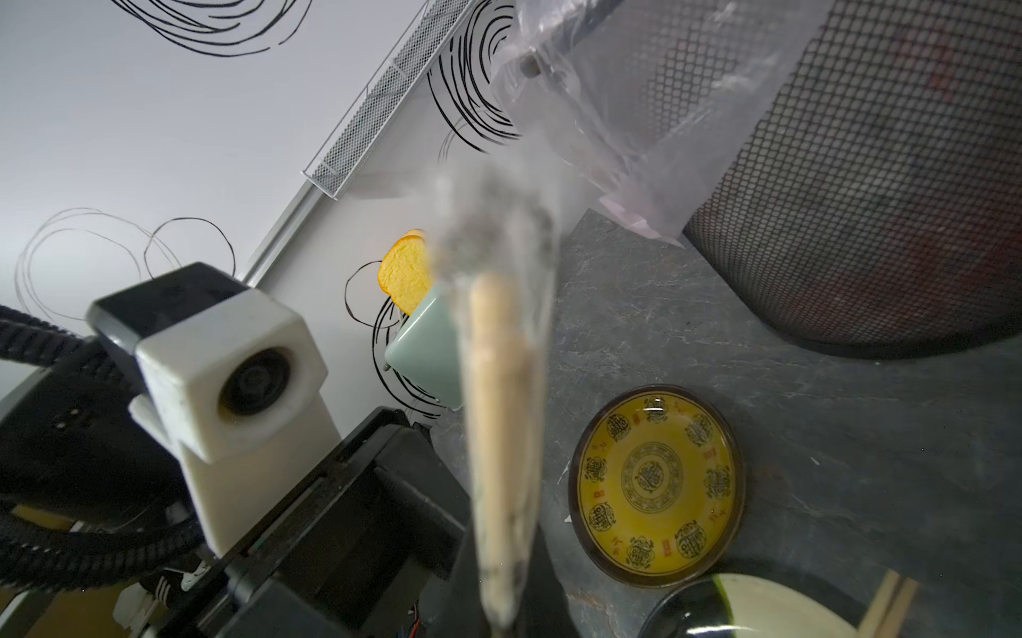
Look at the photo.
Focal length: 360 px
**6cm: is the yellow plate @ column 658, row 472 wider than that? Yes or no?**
Yes.

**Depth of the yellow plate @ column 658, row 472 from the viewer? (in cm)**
Approximately 29.2cm.

